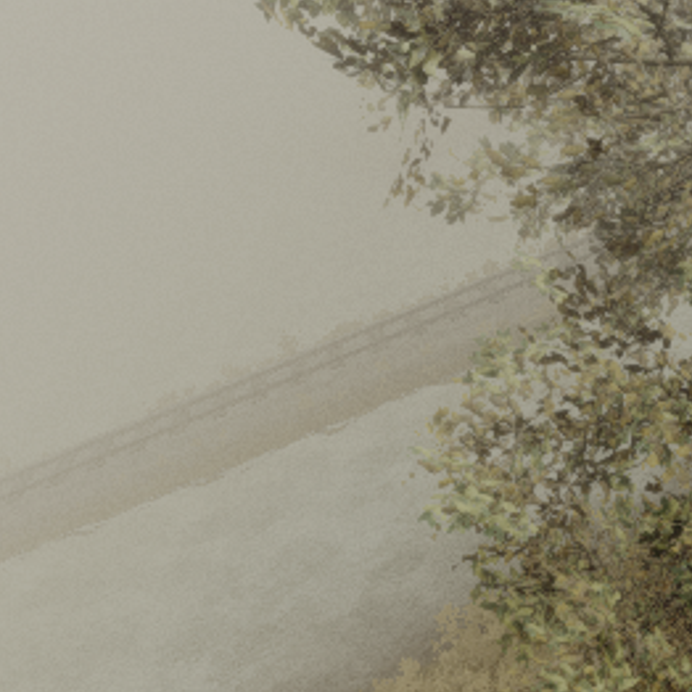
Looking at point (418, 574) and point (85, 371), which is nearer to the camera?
point (418, 574)

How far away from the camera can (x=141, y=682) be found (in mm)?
18736

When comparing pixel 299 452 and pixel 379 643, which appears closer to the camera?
pixel 379 643

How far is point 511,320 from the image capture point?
2678 cm

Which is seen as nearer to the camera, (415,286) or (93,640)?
(93,640)

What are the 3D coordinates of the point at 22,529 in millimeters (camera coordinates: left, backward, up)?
(9709, -27903, -5918)

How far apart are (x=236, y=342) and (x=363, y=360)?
1167 cm

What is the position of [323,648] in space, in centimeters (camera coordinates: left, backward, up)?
(41, -1688, -621)

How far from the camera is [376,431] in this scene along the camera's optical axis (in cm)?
2502

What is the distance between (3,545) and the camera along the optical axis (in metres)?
27.8

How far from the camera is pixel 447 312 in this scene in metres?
28.4

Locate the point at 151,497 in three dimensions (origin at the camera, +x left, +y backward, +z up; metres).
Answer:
(5.72, -27.08, -4.85)

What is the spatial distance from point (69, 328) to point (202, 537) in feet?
112

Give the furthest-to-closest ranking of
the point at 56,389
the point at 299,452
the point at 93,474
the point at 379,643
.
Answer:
the point at 56,389, the point at 93,474, the point at 299,452, the point at 379,643

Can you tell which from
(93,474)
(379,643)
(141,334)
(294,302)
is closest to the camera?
(379,643)

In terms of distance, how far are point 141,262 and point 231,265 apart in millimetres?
15651

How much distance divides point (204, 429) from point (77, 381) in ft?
54.9

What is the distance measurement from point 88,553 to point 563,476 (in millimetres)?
19796

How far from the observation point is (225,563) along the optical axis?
2181 centimetres

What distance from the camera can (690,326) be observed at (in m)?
22.9
